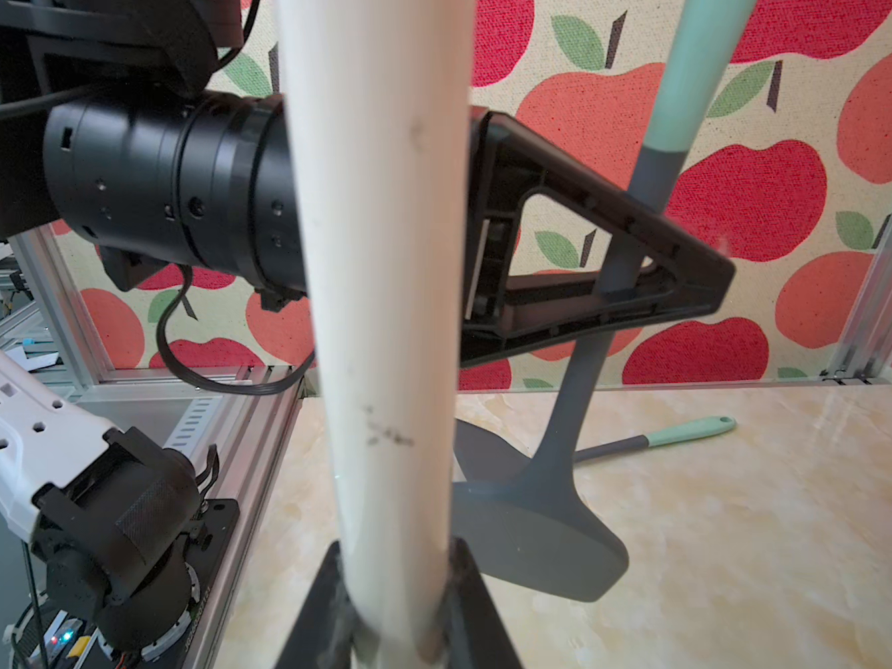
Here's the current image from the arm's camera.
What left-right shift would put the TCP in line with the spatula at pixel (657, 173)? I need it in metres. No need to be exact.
right by 0.06m

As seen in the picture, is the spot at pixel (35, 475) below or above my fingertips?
above

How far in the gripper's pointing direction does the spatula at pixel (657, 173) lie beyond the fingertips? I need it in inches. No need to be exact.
2in

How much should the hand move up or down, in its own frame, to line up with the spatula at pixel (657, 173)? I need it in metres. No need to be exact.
up by 0.07m

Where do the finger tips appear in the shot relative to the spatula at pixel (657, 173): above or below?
below

